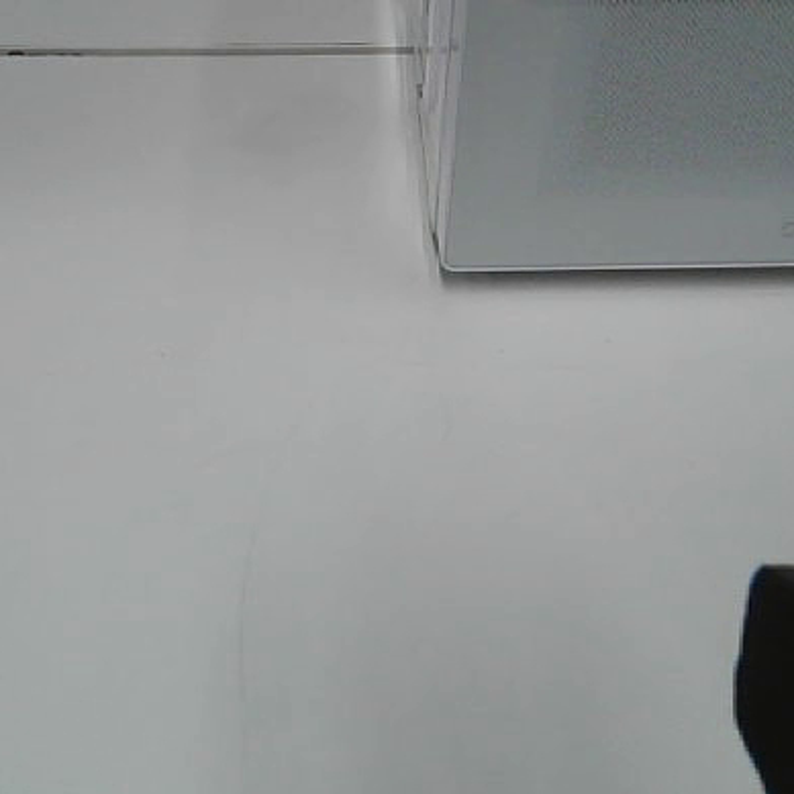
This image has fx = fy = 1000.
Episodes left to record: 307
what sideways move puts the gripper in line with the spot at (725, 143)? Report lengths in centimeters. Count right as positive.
+18.0
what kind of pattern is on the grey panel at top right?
It has a fine pattern of small dots or mesh over part of its face.
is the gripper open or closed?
Can't tell, only one black part shows at the edge
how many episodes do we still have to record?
307 episodes
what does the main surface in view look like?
It's a plain, smooth, light grey or white surface with a few faint marks.
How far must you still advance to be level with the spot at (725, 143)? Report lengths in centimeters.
39.0
